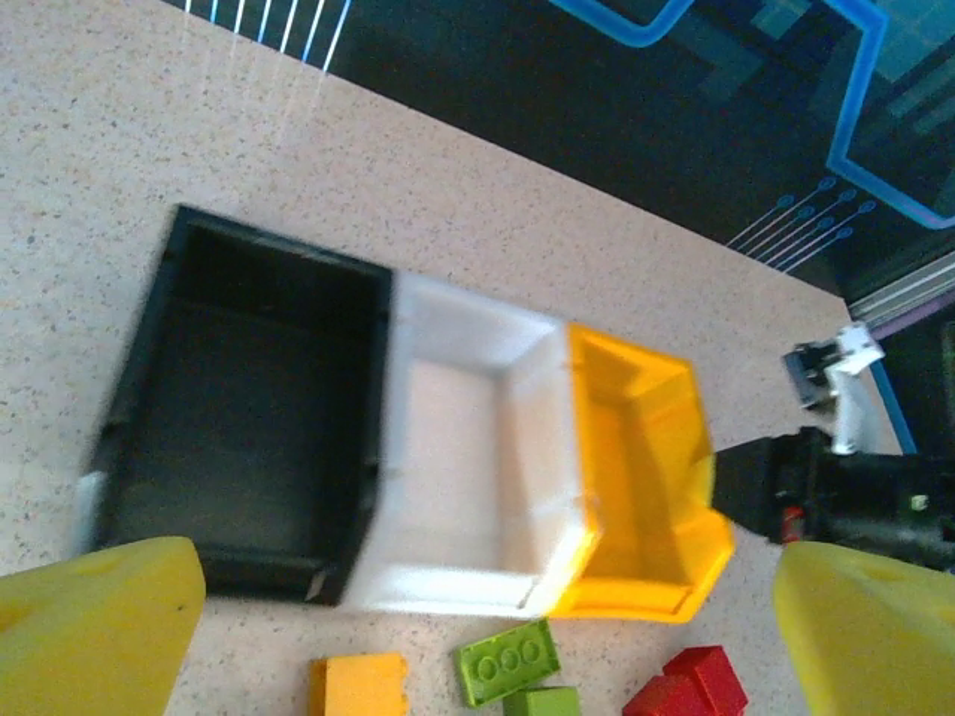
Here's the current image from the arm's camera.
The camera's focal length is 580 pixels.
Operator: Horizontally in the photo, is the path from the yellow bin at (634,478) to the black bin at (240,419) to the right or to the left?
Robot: left
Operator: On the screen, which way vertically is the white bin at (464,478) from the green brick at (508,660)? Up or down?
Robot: up
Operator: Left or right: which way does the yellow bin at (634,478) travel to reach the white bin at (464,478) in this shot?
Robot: left
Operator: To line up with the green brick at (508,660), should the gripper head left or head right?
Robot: right
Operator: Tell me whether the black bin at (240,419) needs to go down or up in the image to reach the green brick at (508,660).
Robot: down
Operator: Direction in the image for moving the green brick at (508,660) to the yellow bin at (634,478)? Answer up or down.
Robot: up
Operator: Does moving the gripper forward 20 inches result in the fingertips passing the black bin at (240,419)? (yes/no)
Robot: yes
